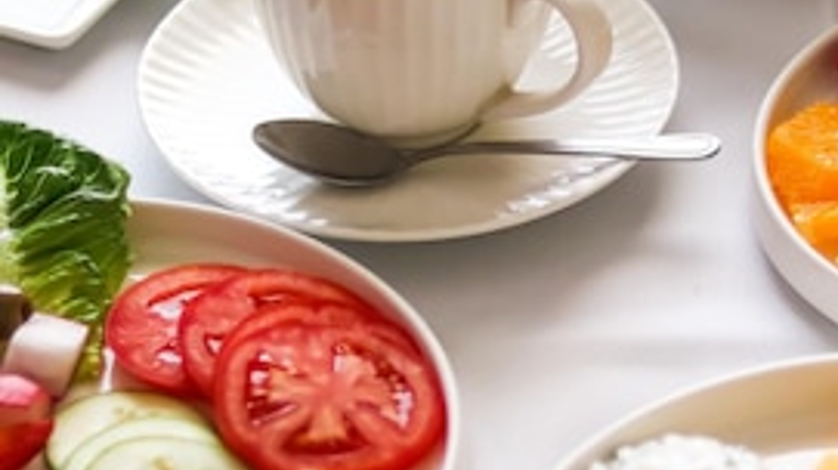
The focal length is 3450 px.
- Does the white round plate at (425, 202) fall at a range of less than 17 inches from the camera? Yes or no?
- no
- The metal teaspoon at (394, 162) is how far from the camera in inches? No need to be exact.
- 38 inches
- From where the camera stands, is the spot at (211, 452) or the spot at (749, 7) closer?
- the spot at (211, 452)
